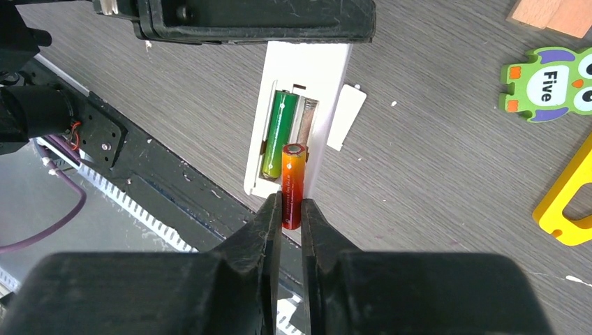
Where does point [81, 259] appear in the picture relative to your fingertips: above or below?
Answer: below
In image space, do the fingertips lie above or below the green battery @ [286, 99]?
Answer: below
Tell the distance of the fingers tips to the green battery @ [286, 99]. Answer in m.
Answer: 0.050 m
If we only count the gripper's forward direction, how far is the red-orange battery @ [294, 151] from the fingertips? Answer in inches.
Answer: 0.3 in
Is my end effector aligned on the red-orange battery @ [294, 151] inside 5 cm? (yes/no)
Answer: yes
